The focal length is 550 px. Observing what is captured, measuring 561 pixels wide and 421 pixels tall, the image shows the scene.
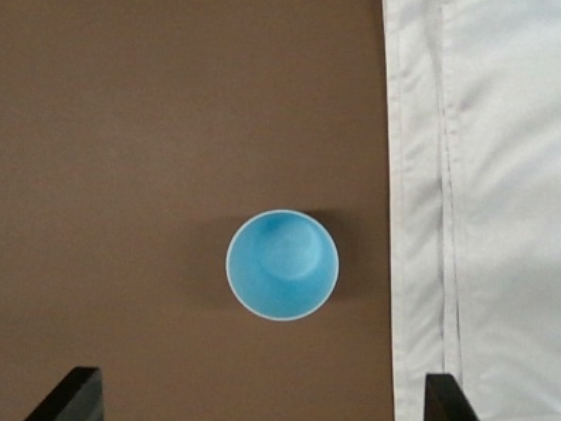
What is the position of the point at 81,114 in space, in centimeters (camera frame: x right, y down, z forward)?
(-16.8, -8.2, 46.8)

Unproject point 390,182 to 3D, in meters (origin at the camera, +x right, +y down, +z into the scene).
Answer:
(0.090, -0.023, 0.447)

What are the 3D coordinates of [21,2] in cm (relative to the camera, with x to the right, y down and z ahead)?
(-22.0, -17.8, 46.6)

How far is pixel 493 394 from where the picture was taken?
0.448 meters

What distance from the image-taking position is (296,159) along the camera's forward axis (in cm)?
45.4

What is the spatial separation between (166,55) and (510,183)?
302 millimetres

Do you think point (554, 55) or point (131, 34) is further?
point (131, 34)

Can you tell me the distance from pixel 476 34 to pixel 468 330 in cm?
24.0

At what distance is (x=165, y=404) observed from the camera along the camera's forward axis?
1.561 ft

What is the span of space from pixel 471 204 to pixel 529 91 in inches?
4.03

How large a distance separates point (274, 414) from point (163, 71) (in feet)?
0.994

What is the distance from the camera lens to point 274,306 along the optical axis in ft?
1.323

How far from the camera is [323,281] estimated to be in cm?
41.5

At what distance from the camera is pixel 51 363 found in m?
0.482

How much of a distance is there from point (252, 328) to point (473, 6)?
31.9 centimetres

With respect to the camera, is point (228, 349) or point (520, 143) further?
point (228, 349)

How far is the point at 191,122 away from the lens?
1.509ft

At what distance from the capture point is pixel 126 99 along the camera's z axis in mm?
464

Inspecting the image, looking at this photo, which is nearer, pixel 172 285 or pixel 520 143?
pixel 520 143

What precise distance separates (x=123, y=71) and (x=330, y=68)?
174mm

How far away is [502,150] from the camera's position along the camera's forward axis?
1.429 feet
